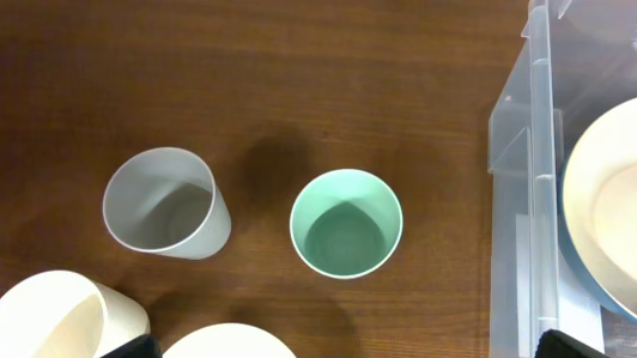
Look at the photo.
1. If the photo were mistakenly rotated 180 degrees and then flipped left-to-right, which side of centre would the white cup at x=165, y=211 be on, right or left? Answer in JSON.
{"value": "left"}
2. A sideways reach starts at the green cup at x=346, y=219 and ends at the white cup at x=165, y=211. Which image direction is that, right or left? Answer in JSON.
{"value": "left"}
